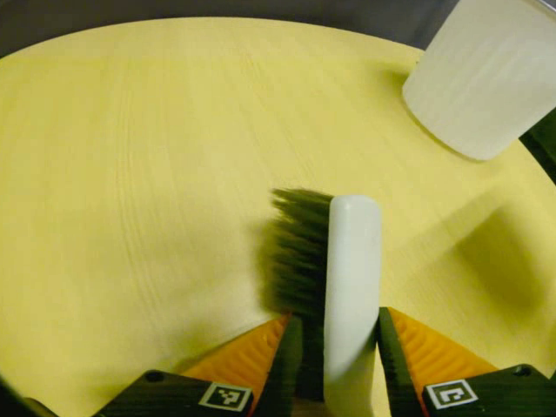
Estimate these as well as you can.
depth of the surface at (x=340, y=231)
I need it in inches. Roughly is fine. 5in.
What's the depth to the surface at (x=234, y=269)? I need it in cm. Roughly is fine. 14cm.
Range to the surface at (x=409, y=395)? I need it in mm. 62mm.
